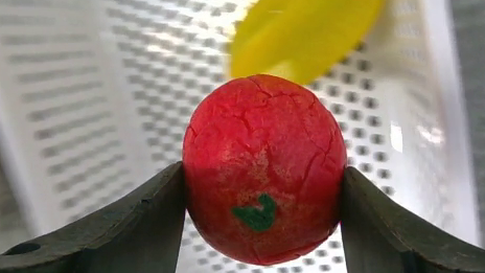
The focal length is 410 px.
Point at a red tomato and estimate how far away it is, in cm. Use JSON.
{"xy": [264, 157], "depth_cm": 12.1}
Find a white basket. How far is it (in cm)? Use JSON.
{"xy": [93, 47], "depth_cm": 27.5}
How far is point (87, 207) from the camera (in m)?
0.272
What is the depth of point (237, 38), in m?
0.221
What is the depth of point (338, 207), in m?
0.134
